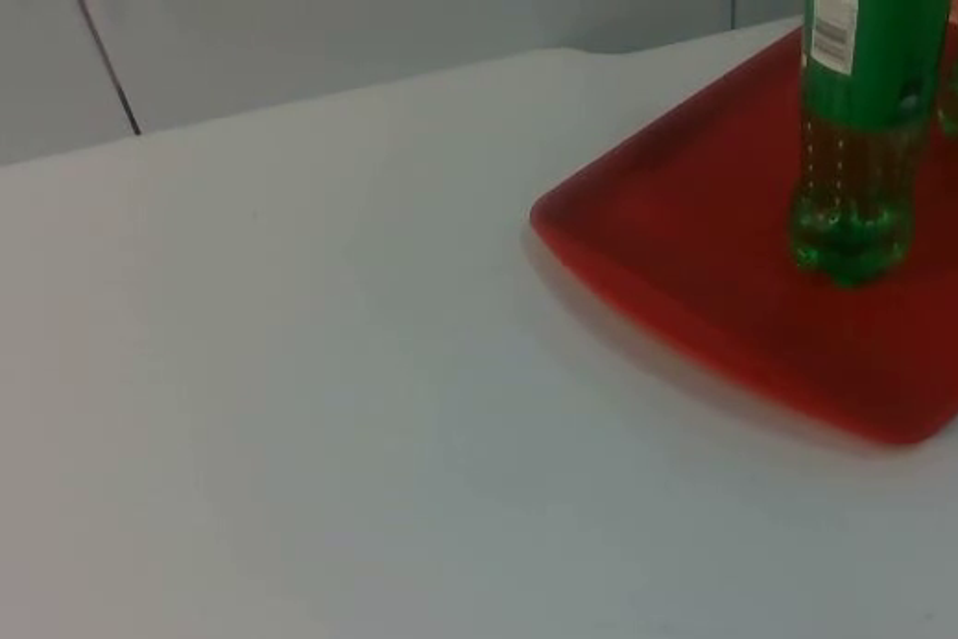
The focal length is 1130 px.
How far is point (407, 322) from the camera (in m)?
0.586
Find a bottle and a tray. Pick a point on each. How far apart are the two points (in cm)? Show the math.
Bottle: at (872, 50), depth ~ 47.5 cm
Tray: at (670, 226), depth ~ 62.1 cm
Difference in the image plane ~ 8.5 cm
Depth difference = 62.1 - 47.5 = 14.6 cm
Total distance = sqrt(difference in the image plane**2 + depth difference**2) = sqrt(8.5**2 + 14.6**2) = 16.9 cm
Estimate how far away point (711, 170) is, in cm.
65.1
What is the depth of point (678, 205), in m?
0.631
